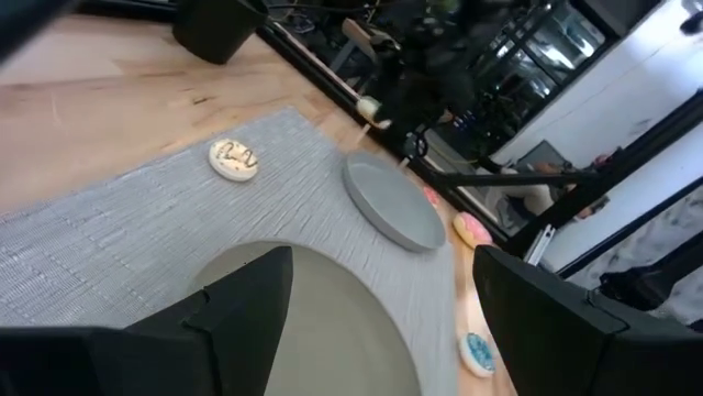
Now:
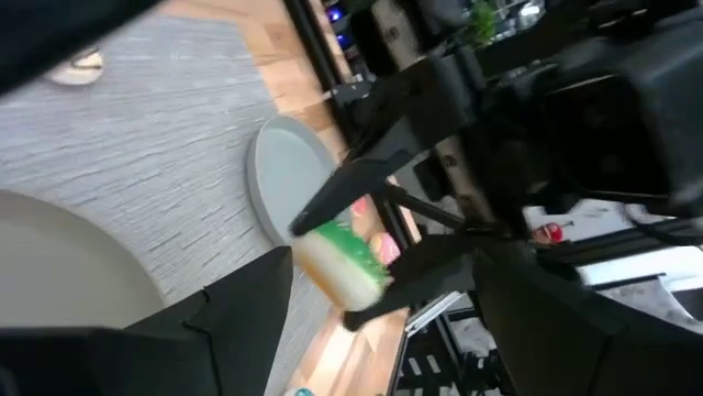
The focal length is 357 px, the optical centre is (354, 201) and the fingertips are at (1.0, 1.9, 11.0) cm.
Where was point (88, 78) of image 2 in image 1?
[254, 171]
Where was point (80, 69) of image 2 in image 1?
[250, 167]
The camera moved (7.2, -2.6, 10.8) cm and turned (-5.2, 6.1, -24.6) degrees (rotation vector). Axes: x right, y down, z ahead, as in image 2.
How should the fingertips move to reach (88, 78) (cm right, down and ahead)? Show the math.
Same point in image 1: (254, 171)
Lens distortion: small
Without the rotation = (254, 171) rotated by (5.2, -6.1, 24.6) degrees = (241, 88)
Parallax in x = 241 - 88 = 153 px
Pixels from centre = 241 - 354 = -113 px
Depth = (focal length * move right - pixels from centre * move ahead) / parallax = (357 * 7.2 - (-113) * 10.8) / 153 = (2570.4 - (-1220.4)) / 153 = 3790.8 / 153 = 24.8 cm
Right of the camera ~ -18.7 cm
Down from the camera ~ -8.7 cm
From the fingertips = (right, down, depth) - fingertips = (-18.7, -8.7, 24.8) - (1.0, 1.9, 11.0) = (-19.7, -10.6, 13.8) cm
Between the fingers? no
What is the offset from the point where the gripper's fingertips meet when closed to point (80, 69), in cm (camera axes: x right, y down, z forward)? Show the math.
Same point in image 1: (250, 167)
Lens distortion: small
Without the rotation = (250, 167) rotated by (5.2, -6.1, 24.6) degrees = (238, 82)
Parallax in x = 238 - 80 = 158 px
Pixels from centre = 238 - 354 = -116 px
Depth = (focal length * move right - pixels from centre * move ahead) / parallax = (357 * 7.2 - (-116) * 10.8) / 158 = (2570.4 - (-1252.8)) / 158 = 3823.2 / 158 = 24.2 cm
Right of the camera ~ -18.8 cm
Down from the camera ~ -9.1 cm
From the fingertips = (right, down, depth) - fingertips = (-18.8, -9.1, 24.2) - (1.0, 1.9, 11.0) = (-19.8, -11.0, 13.2) cm
Between the fingers? no
